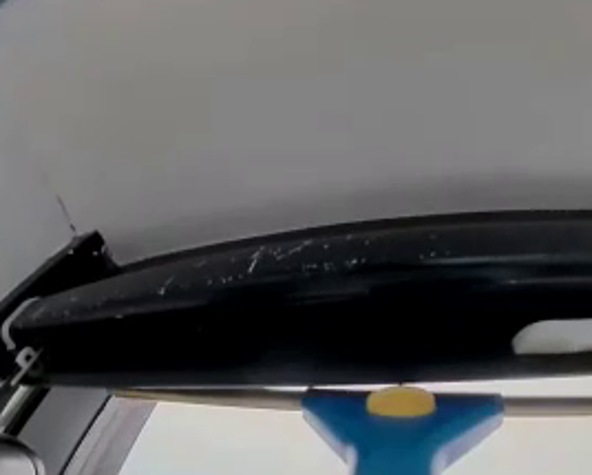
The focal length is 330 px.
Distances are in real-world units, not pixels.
the spot at (553, 270) ↔ the spot at (506, 129) distance = 13.9 centimeters
the spot at (431, 96) depth value = 21.7 centimeters
camera range to the spot at (418, 60) = 21.1 centimeters
